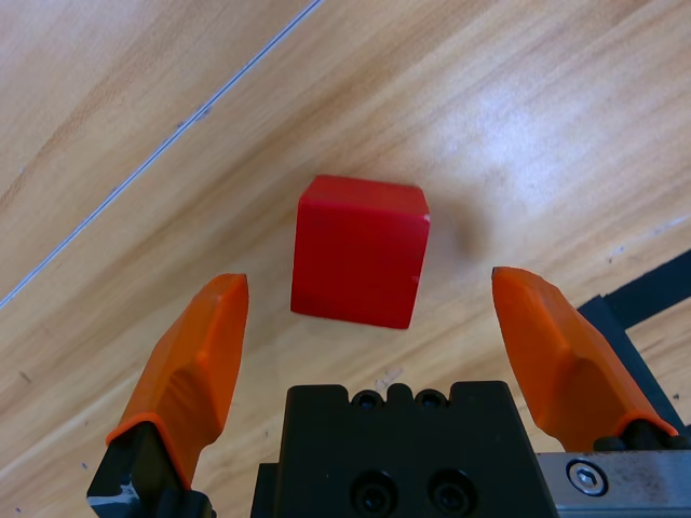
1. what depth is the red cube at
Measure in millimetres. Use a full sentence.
The estimated depth of the red cube from the camera is 131 mm.
